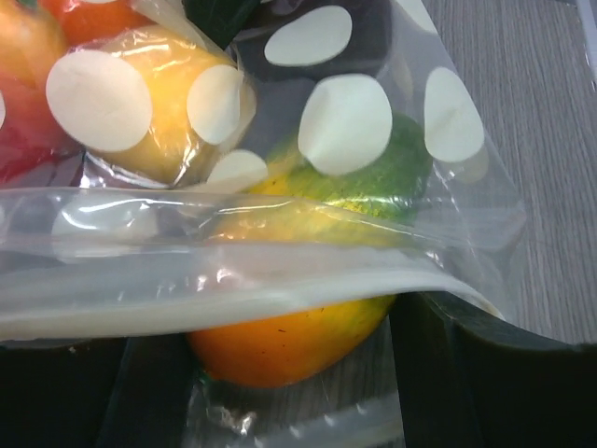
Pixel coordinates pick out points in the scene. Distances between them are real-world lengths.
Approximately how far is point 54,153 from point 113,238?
5.0 cm

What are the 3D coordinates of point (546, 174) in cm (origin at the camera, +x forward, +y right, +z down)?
(19.7, 13.5, -2.8)

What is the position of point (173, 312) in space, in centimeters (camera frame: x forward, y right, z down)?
(8.0, -2.7, 1.9)

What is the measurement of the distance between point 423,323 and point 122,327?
7.1cm

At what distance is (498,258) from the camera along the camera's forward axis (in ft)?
0.558

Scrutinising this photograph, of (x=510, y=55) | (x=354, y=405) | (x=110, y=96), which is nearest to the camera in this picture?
(x=354, y=405)

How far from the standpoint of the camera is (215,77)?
126 millimetres

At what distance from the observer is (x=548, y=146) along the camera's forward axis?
207 millimetres

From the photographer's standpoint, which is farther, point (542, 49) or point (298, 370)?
point (542, 49)

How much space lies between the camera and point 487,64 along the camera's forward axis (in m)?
0.234

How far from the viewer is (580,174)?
200mm

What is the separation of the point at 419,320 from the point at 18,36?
0.476ft

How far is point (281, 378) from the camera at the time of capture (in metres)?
0.101

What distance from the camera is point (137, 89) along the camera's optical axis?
0.117 m

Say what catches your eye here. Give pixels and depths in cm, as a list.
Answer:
- white zip strip (234, 299): 8.4 cm
- fake food (281, 341): 9.0 cm

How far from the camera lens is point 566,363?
1.29 inches

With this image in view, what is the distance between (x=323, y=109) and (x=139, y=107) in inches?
2.34

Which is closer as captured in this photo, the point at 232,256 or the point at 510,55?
the point at 232,256
